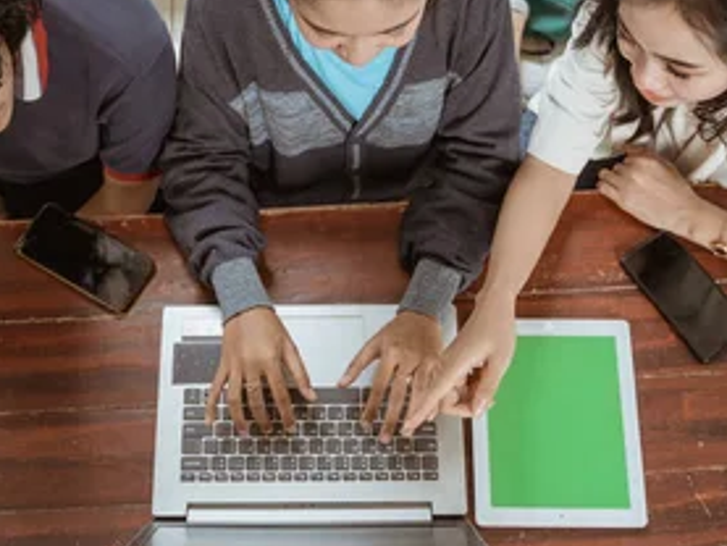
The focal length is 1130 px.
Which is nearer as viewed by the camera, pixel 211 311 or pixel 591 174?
pixel 211 311

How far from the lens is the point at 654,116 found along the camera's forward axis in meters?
1.42

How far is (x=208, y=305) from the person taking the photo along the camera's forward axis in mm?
1342

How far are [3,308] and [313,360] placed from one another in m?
0.37

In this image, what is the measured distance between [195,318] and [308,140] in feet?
0.92

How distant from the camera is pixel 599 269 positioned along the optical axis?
1366 mm

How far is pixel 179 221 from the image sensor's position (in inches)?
53.4

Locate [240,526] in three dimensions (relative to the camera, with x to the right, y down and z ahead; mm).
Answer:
(-135, 275, 1246)

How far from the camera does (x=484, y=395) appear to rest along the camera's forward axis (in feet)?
4.12

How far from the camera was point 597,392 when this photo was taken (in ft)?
4.27

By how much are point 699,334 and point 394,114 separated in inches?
17.4

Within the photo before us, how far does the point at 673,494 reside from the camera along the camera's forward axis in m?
1.26

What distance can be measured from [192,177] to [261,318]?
22 cm

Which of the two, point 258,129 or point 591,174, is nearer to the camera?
point 258,129

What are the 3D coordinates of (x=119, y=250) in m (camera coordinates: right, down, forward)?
(-0.29, -0.03, 1.36)

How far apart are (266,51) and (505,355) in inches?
17.3

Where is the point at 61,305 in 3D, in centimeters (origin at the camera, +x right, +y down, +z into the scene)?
(-36, 4, 134)

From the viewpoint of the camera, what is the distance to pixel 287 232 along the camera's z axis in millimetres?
1383

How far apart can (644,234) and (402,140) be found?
1.06 ft

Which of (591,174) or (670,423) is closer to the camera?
(670,423)

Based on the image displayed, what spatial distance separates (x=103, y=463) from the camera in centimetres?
127
